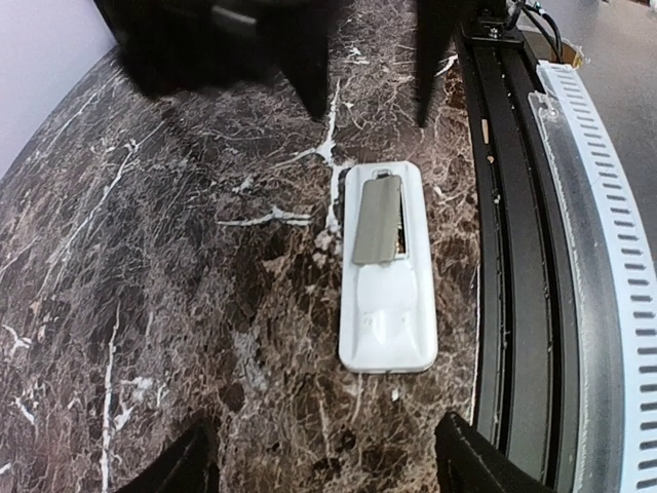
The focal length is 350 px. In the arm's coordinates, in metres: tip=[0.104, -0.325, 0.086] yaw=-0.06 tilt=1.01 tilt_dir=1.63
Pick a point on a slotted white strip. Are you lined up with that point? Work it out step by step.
Slotted white strip: at (598, 156)
Going straight down, the gripper lands at: (356, 440)
Offset right in the image ≈ 0.204 m
Offset up in the image ≈ 0.164 m
Image right, in the arm's axes = (cos(yaw), sin(yaw)) = (cos(-0.06), sin(-0.06)) = (0.998, -0.060)
Image up, in the arm's axes = (-sin(yaw), cos(yaw)) = (0.060, 0.998)
Move = offset right × image right + offset up × image up = 0.204 × (0.998, -0.060) + 0.164 × (0.060, 0.998) = (0.213, 0.151) m
New position = tip + move = (0.104, -0.325) + (0.213, 0.151) = (0.317, -0.174) m
Length of the move = √(0.213² + 0.151²) = 0.261 m
Lined up (within 0.02 m)? 0.261 ≥ 0.02, so no
